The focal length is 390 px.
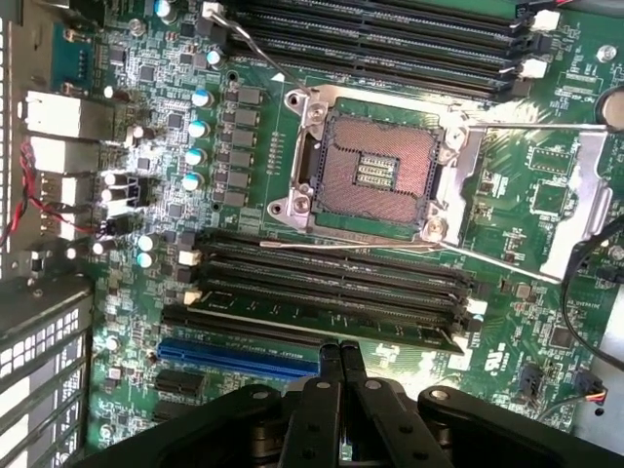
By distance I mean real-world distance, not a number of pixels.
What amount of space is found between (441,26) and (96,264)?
21.8cm

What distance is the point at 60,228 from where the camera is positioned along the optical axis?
19.3 cm

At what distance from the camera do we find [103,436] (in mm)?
232

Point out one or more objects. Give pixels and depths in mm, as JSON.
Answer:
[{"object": "ram", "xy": [321, 326], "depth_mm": 189}]

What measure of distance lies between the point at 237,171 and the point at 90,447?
0.20 metres

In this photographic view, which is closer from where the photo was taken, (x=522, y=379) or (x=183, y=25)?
(x=183, y=25)

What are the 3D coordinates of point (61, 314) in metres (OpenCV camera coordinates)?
(-0.124, 0.038, 0.190)

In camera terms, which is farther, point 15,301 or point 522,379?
point 522,379

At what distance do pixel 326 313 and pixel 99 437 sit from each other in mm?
164

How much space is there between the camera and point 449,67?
0.18 m

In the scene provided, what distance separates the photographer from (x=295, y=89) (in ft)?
0.63

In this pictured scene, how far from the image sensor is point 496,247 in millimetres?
203

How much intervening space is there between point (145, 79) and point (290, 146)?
8.1 centimetres

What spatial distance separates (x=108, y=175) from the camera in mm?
191

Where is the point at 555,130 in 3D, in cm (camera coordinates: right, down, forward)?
(12.3, -5.5, 19.1)

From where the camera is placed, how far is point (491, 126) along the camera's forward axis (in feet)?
0.56

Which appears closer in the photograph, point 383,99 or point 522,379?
point 383,99

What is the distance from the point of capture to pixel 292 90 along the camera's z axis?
7.52 inches
